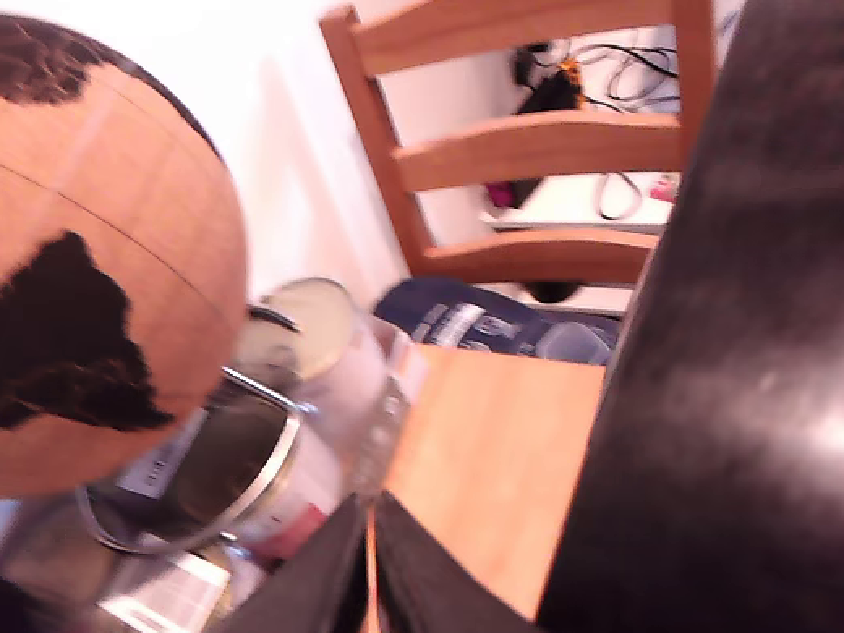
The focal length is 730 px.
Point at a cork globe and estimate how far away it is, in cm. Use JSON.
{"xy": [10, 258], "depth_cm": 30.9}
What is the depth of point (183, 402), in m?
0.398
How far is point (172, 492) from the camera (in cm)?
53.2
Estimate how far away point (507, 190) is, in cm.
131.0
